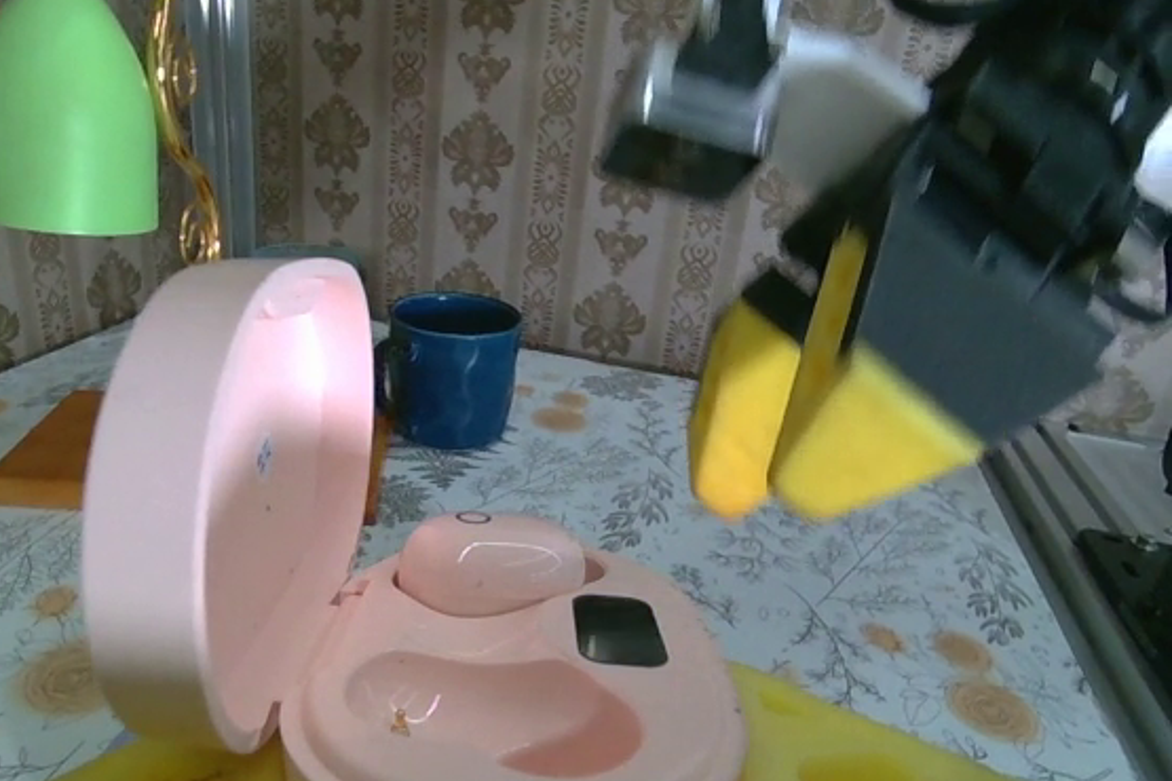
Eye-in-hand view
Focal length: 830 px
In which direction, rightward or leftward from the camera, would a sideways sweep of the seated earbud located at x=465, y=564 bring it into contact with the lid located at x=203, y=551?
leftward

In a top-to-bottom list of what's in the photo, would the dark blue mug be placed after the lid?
no

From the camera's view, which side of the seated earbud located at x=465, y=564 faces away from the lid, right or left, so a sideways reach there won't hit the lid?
right

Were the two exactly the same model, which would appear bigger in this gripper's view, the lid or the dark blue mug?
the lid

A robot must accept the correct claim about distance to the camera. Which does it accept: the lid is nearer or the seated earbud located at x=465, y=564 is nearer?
the lid is nearer

